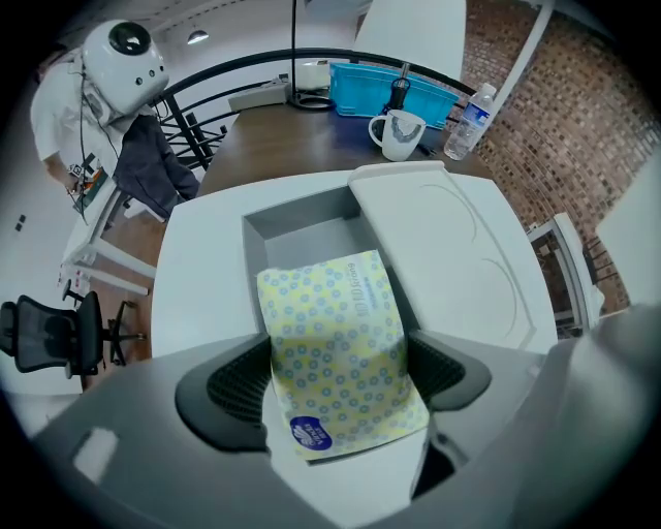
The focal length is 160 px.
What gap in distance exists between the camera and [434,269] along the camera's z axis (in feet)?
0.394

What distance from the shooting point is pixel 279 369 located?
73 mm

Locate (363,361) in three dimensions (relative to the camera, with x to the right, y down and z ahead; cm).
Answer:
(1.5, 5.1, 7.2)

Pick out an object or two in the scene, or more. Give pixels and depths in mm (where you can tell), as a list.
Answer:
- blue crate [359, 91]
- water bottle [468, 122]
- white mug [398, 135]: 235 mm
- yellow tissue pack [331, 310]: 80 mm

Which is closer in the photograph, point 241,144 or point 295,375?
point 295,375

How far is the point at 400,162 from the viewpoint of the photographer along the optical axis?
0.156 metres

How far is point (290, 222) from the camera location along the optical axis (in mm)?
186

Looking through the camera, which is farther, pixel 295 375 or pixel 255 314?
pixel 255 314

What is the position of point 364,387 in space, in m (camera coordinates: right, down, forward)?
(0.016, 0.066, 0.069)

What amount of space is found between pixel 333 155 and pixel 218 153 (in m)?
0.292

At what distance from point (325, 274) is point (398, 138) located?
31.3cm

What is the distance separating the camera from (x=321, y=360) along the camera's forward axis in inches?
2.87

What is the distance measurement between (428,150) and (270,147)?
0.387 m

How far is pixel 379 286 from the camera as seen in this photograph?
86 millimetres

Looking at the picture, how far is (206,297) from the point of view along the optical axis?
168 mm

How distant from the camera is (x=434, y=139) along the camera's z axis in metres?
0.374

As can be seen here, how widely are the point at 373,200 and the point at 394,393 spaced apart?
151 mm

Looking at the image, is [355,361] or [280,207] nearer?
[355,361]
